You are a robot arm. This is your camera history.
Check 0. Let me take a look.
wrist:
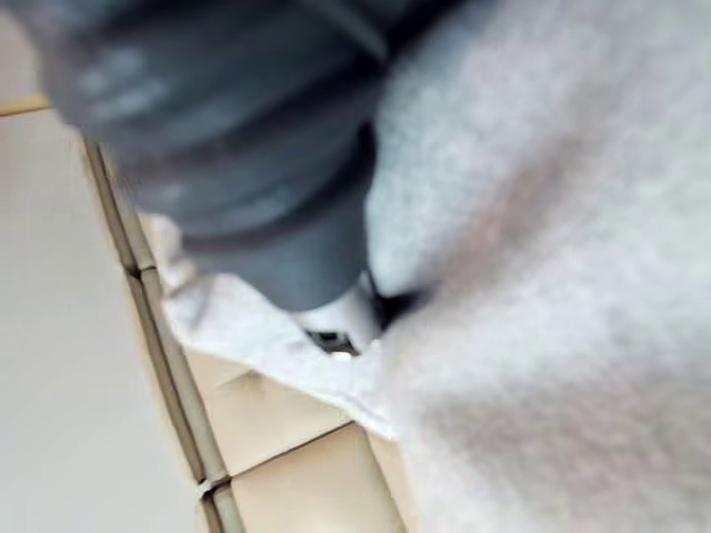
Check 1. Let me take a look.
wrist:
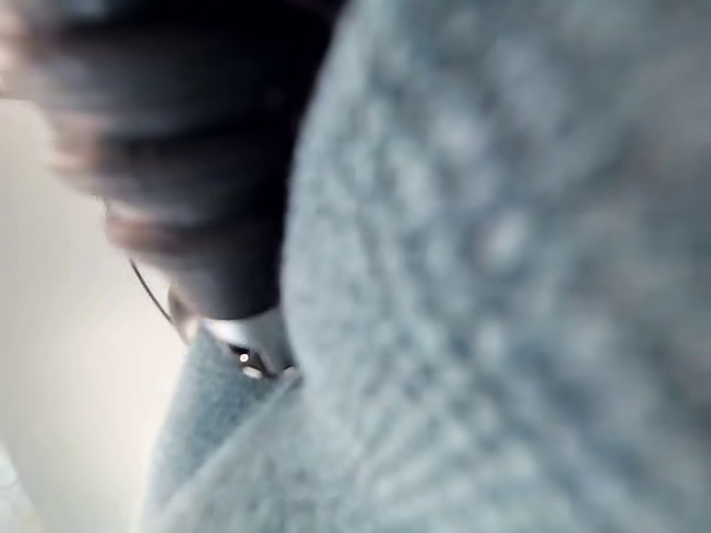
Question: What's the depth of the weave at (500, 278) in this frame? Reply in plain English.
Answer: 5.6 cm from the camera.

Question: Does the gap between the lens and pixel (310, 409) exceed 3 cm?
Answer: Yep.

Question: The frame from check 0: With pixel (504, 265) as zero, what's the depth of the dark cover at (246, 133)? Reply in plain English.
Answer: Estimated -2.1 cm.

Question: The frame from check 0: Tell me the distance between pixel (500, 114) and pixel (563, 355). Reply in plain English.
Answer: roughly 4.8 cm

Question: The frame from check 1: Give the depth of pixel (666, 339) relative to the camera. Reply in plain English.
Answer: 5.0 cm, roughly.

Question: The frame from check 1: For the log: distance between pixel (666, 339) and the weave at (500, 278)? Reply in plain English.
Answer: roughly 2.5 cm

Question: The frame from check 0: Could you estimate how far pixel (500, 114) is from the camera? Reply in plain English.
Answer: 6.3 cm or so.

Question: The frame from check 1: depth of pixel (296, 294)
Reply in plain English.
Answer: Looks like 6.9 cm.

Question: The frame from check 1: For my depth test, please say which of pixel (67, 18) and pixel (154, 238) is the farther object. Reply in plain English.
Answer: That would be pixel (154, 238).

